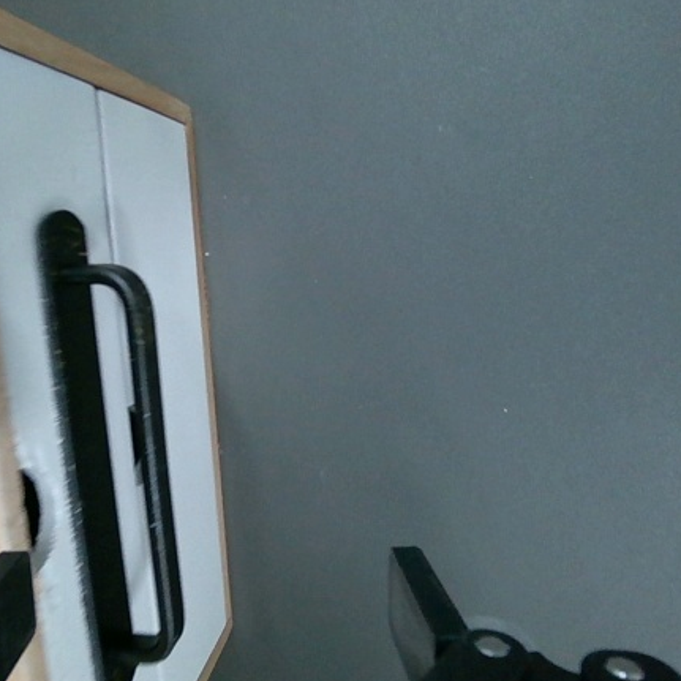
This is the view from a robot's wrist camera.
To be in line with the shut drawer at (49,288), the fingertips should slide 6.3 centimetres left.
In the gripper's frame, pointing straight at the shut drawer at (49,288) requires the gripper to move up.
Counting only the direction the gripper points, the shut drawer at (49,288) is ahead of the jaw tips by 6.4 centimetres.
